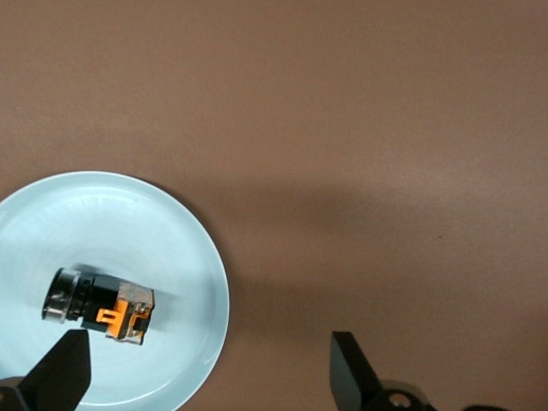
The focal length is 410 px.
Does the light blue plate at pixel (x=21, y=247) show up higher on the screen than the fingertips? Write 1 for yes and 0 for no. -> 1.
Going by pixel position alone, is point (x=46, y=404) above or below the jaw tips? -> Below.
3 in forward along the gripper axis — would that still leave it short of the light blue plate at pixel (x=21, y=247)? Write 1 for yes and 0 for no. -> 1
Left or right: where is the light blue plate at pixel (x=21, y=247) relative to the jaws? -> Left.
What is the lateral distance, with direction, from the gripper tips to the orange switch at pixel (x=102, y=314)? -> Left 74 mm.
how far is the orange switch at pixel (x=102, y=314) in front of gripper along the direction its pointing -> 92 mm.
